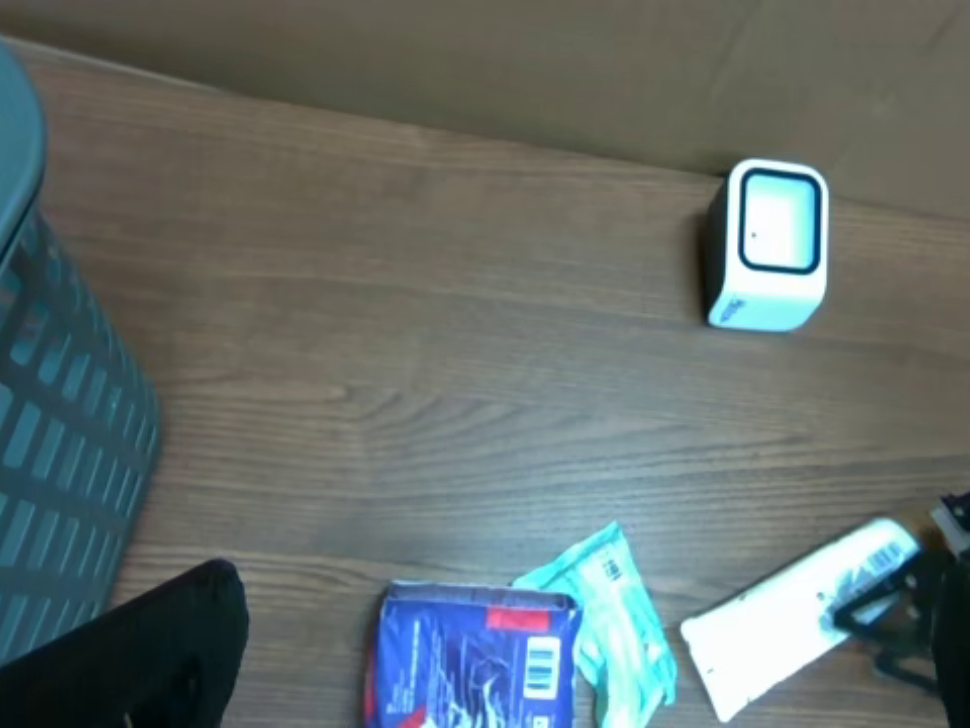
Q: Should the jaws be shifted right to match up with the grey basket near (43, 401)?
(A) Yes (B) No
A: B
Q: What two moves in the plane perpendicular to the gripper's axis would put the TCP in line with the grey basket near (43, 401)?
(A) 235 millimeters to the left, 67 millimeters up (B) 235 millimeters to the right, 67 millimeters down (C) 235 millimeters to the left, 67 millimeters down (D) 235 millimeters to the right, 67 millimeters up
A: C
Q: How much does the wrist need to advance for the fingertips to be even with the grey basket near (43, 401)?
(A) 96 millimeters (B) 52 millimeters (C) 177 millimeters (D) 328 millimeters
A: C
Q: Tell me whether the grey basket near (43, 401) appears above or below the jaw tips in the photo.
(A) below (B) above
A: B
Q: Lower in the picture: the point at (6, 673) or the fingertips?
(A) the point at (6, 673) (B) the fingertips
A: A
